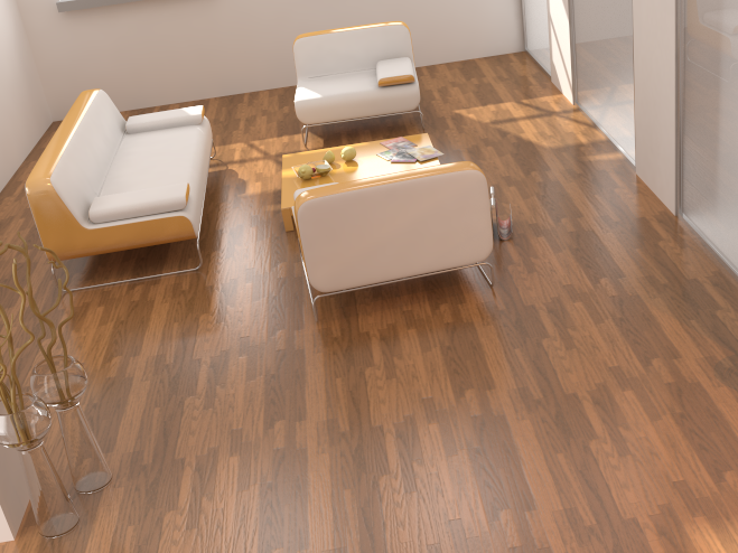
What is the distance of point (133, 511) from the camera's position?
12.3 ft

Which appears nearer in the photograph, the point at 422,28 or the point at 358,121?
the point at 358,121

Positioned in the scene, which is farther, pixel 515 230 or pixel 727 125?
pixel 515 230

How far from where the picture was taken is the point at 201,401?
14.4ft

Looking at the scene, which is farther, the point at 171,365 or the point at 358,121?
the point at 358,121

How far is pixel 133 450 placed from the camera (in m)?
4.10

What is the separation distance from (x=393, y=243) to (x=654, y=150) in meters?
1.83

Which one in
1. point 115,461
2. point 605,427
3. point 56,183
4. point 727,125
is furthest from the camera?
point 56,183

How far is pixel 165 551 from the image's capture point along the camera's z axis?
11.5 ft

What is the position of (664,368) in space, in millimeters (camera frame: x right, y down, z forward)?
(1228, 384, 4059)

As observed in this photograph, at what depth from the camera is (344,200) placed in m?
4.59

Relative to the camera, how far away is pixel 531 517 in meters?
3.36

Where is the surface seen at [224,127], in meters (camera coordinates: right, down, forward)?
(-1.17, -1.21, 8.17)

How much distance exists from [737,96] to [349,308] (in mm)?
2066

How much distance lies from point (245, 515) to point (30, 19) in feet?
21.0

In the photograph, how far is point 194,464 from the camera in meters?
3.95

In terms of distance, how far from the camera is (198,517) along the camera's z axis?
364 centimetres

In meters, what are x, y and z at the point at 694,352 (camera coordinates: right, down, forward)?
(1.38, 0.32, 4.14)

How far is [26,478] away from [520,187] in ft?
11.6

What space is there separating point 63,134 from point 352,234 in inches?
92.5

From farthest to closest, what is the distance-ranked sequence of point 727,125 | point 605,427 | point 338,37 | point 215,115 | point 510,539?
1. point 215,115
2. point 338,37
3. point 727,125
4. point 605,427
5. point 510,539

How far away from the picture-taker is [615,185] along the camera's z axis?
5.91 metres

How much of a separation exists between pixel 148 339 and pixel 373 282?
116cm
